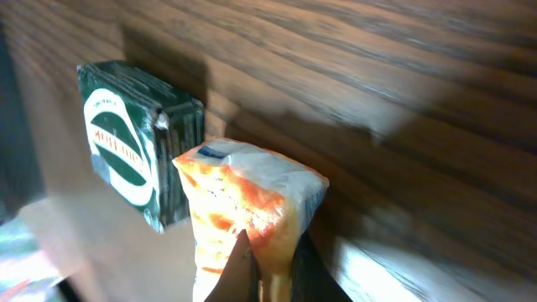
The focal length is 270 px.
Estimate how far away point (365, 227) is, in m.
0.088
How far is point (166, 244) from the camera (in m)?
0.182
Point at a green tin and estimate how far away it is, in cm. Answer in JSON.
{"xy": [143, 116], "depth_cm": 10.1}
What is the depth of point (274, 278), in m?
0.076
